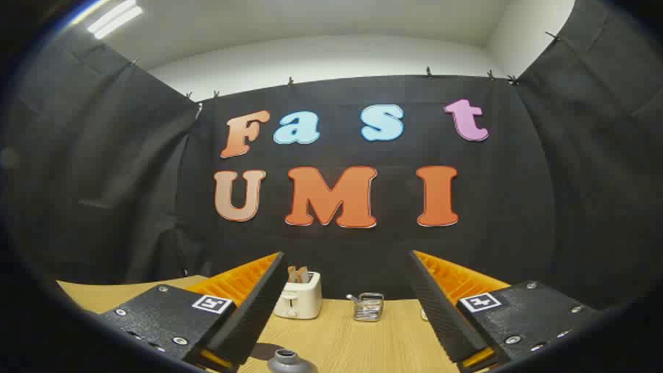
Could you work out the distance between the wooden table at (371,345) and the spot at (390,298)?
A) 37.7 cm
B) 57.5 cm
A
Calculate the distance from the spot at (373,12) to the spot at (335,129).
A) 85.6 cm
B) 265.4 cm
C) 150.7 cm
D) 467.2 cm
C
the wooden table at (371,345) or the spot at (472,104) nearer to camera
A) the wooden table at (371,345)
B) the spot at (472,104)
A
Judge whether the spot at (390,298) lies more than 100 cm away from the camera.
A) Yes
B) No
B
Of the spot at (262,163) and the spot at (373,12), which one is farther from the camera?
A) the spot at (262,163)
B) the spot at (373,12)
B
